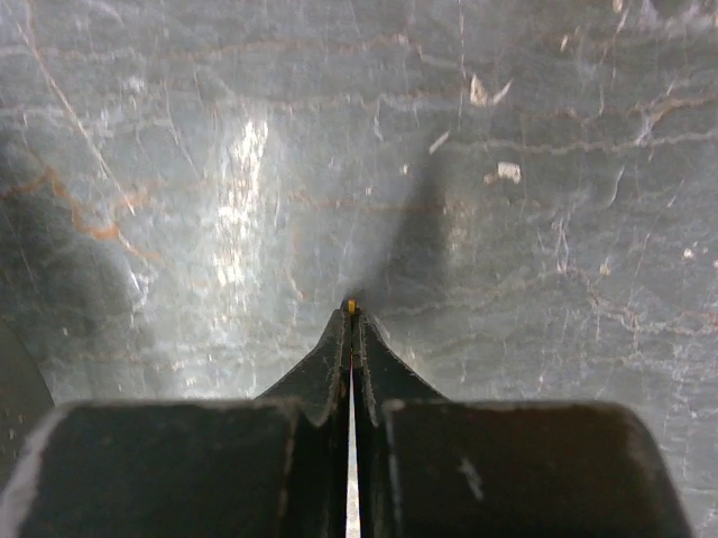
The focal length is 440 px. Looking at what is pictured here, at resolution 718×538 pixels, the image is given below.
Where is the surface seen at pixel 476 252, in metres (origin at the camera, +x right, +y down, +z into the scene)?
(0.039, -0.006, 0.143)

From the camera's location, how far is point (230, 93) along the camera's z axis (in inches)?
5.21

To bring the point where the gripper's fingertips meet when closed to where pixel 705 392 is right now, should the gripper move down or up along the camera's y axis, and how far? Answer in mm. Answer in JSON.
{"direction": "down", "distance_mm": 25}

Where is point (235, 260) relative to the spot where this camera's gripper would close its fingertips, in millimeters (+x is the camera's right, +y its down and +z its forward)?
(-39, -21, 0)

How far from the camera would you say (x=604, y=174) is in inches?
5.23

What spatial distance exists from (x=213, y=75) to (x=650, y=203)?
0.139m

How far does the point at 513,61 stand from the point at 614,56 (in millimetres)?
28

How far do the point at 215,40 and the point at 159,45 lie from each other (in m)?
0.017

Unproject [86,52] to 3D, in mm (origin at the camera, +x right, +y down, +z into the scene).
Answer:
(-82, -66, 131)

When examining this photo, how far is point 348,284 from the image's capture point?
0.149m

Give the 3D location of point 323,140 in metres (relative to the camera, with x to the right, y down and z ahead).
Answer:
(-0.010, -0.040, 0.135)

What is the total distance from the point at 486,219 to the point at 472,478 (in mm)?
117

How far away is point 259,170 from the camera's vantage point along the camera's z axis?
13.9cm

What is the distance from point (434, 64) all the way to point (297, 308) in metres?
0.089

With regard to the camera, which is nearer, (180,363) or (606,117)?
(606,117)

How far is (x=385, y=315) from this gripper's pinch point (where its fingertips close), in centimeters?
1.3

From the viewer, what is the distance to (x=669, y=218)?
0.135m

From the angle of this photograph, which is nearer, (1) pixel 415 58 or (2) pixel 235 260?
(1) pixel 415 58

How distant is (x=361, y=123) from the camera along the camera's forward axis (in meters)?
0.133

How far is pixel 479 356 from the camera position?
0.155 meters

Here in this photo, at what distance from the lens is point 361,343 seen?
0.374 ft

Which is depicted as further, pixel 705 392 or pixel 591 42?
pixel 705 392

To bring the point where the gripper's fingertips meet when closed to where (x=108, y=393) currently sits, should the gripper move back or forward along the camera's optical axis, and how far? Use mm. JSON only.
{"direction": "forward", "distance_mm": 22}

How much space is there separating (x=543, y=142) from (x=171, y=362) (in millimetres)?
149

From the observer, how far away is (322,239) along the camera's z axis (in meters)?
0.145
